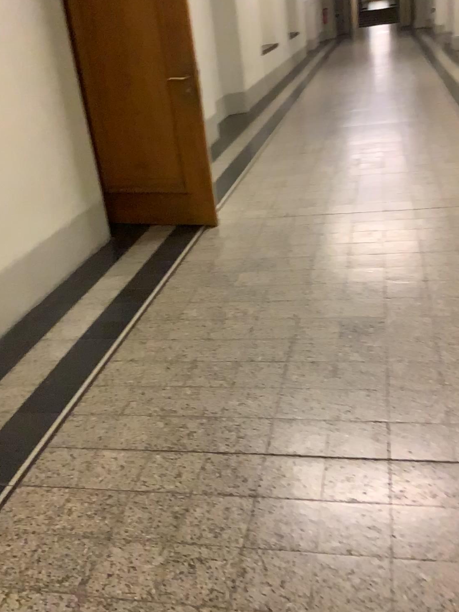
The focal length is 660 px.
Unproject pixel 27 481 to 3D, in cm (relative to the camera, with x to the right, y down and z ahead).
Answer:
(-67, 59, 224)

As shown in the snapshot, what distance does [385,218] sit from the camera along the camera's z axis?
14.0 ft

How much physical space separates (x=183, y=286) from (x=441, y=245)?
4.84 ft

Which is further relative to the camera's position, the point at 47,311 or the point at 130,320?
the point at 47,311

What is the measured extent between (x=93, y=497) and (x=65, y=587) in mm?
351

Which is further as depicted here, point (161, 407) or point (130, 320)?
point (130, 320)

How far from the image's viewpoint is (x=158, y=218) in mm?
4750

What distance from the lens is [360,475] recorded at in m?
2.08

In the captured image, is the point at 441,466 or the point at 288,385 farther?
the point at 288,385

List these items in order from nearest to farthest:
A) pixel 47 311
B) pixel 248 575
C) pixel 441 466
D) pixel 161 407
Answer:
1. pixel 248 575
2. pixel 441 466
3. pixel 161 407
4. pixel 47 311

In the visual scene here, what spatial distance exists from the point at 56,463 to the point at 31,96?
224 centimetres

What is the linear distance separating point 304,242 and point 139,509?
7.67 feet

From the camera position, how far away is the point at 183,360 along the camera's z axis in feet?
9.44

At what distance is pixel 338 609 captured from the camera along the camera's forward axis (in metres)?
1.66

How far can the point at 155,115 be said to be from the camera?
172 inches

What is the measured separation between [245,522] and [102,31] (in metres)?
3.50

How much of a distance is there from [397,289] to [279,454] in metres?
1.37

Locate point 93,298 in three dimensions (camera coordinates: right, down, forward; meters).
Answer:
(-0.75, -0.04, 3.64)

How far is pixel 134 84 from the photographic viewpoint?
435 centimetres

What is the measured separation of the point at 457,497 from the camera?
1.95 m

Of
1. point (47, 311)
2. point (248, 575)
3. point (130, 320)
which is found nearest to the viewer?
point (248, 575)

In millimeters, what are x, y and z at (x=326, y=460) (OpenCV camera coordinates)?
(313, 497, 2168)

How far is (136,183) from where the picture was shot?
15.3ft
